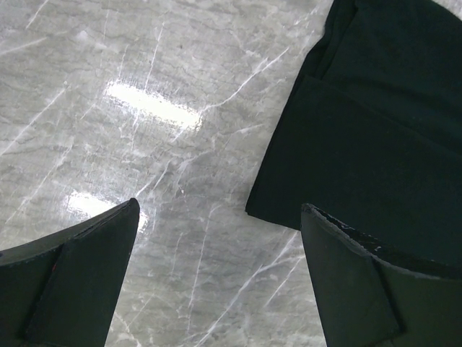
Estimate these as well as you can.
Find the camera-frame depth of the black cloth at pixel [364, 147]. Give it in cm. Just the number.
27.2
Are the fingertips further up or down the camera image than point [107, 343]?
up
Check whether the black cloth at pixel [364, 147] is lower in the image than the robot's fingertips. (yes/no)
no
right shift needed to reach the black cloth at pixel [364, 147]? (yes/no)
yes
